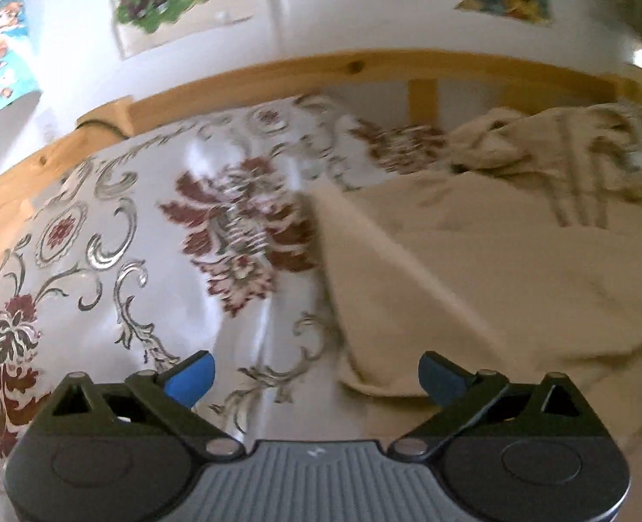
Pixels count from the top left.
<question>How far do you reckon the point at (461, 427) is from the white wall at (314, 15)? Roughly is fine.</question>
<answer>59 centimeters</answer>
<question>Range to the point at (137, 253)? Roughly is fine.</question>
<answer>It's about 24 centimeters away.</answer>
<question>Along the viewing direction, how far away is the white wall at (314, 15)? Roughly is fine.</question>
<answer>Around 43 centimeters.</answer>
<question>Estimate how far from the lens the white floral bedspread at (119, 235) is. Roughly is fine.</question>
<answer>25 centimeters or so.</answer>
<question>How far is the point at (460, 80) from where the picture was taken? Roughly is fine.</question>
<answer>It's 44 centimeters away.</answer>
